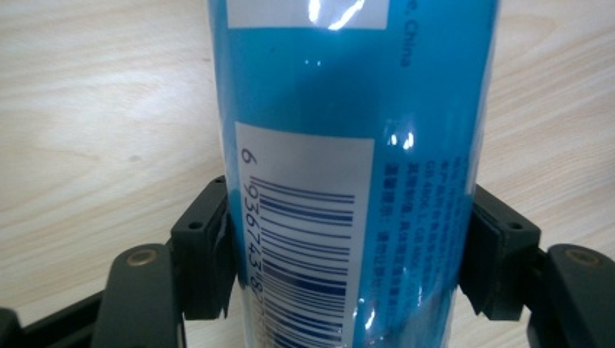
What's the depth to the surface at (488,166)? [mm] Roughly 173 millimeters from the viewpoint.
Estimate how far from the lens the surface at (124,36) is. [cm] It's roughly 12.0 centimeters from the lens.
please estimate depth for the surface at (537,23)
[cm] I'd say 16.6 centimeters.
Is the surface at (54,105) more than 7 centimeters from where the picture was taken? yes
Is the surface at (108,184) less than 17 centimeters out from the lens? yes
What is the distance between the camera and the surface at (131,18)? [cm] 12.0 centimeters or so.
